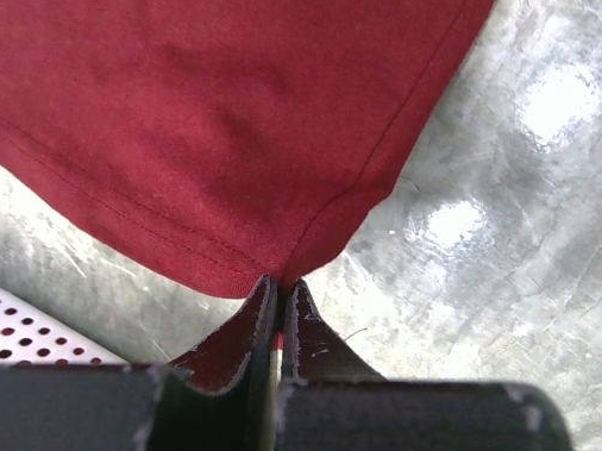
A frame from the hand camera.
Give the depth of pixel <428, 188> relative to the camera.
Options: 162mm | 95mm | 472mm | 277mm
162mm
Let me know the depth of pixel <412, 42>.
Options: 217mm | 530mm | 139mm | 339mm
139mm
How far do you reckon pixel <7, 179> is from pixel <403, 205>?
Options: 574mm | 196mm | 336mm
196mm
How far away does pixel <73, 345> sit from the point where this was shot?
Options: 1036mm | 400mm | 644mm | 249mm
249mm
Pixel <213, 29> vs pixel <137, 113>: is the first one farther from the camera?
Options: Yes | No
No
